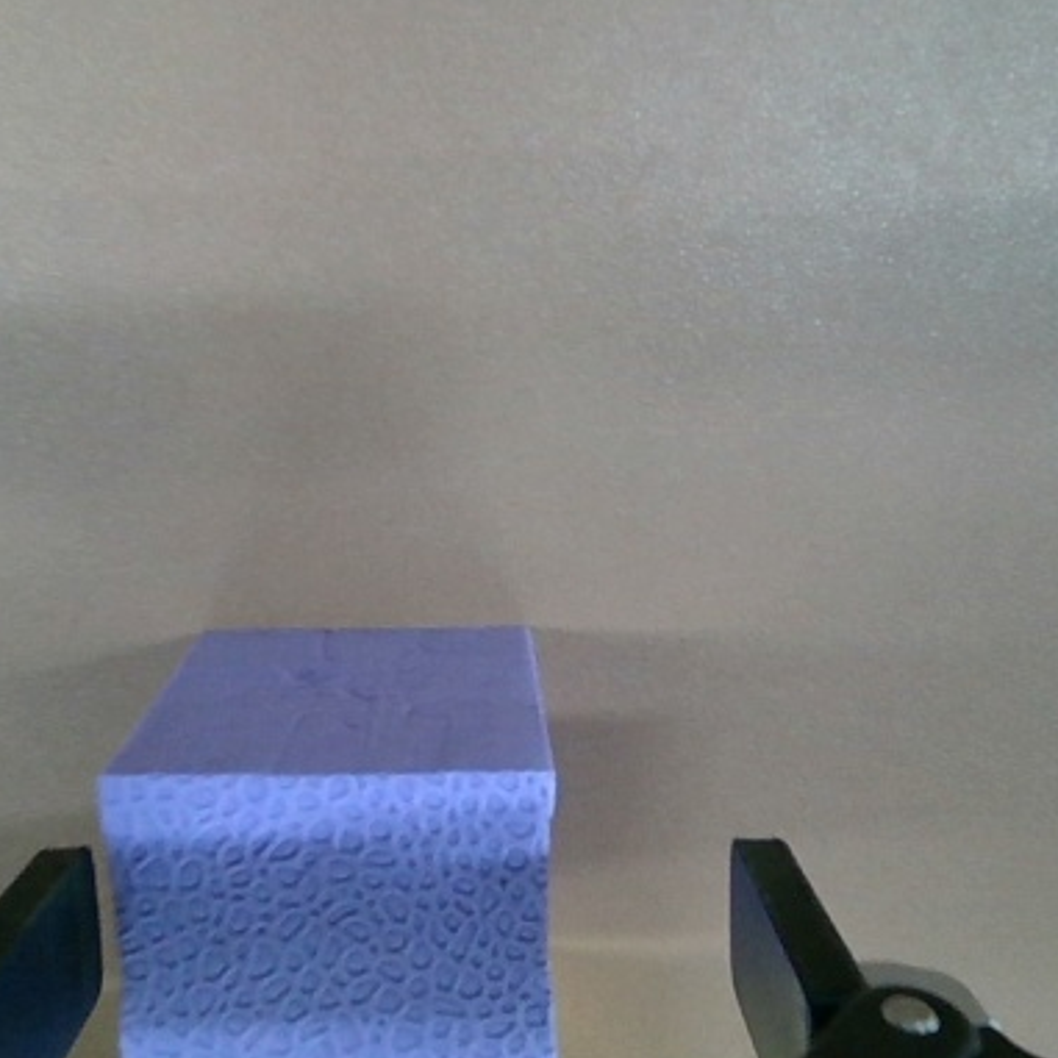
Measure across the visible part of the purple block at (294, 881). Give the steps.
Real span ≈ 5.5 cm
Edge pixels: (115, 884), (546, 879)
Apparent span = √((546 − 115)² + (884 − 879)²) = 431 px
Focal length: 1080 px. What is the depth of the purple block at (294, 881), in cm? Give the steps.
Distance = focal length × real span ÷ apparent span = 1080 × 5.5 ÷ 431 = 13.8 cm
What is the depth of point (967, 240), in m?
0.185
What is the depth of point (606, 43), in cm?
17.7
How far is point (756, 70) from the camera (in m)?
0.179
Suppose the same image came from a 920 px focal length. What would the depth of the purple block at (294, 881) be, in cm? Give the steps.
Distance = focal length × real span ÷ apparent span = 920 × 5.5 ÷ 431 = 11.7 cm
